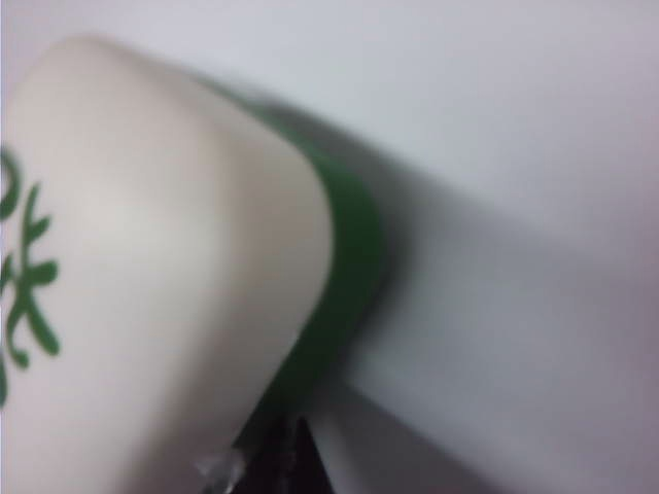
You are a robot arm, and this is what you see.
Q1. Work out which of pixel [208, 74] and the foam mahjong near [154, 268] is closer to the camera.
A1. foam mahjong near [154, 268]

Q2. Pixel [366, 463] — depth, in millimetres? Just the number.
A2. 118

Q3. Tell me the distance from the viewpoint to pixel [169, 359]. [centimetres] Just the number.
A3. 7.4

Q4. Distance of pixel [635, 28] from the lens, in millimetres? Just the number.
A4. 86

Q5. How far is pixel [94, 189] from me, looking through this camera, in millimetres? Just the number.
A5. 82

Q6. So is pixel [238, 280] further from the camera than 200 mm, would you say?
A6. no

